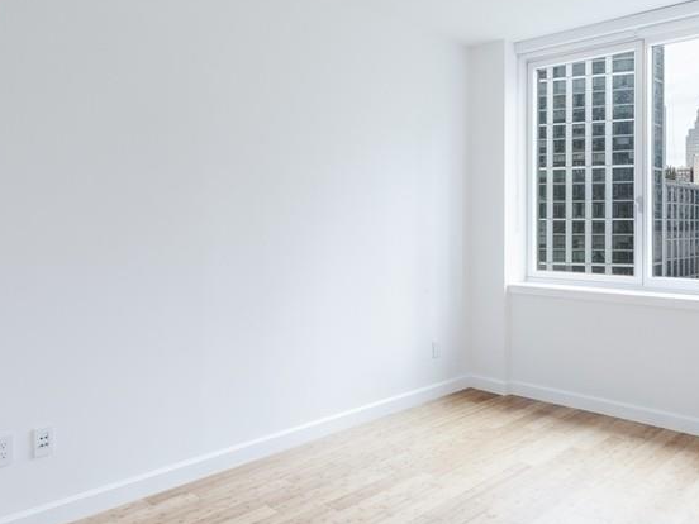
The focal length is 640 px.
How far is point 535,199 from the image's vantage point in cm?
436

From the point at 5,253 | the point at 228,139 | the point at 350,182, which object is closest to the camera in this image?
the point at 5,253

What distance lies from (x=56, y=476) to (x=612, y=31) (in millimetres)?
3763

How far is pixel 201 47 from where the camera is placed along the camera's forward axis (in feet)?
9.54

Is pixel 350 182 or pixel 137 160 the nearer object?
pixel 137 160

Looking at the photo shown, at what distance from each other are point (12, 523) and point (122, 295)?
91 centimetres

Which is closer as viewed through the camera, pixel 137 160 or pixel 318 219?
pixel 137 160

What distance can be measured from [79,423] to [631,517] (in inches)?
88.7

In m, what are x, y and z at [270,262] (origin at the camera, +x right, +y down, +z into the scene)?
(-0.40, 0.00, 3.25)

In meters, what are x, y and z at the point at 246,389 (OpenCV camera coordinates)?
(-0.50, 0.62, 3.20)

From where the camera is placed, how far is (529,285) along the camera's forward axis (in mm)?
4197

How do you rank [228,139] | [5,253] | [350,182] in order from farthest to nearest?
[350,182] → [228,139] → [5,253]

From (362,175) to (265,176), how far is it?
70 cm

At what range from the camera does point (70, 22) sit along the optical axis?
98.9 inches

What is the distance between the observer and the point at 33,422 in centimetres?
253

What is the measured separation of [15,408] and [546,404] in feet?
9.86

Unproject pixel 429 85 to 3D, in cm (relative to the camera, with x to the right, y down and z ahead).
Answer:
(53, -116, 408)

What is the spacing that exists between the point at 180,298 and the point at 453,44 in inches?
101

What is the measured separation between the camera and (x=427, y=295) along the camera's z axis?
4176 mm

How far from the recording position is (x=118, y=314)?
2.73 meters

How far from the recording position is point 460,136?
433cm

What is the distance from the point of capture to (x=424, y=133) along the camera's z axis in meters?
4.07

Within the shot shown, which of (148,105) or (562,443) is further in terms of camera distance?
(562,443)
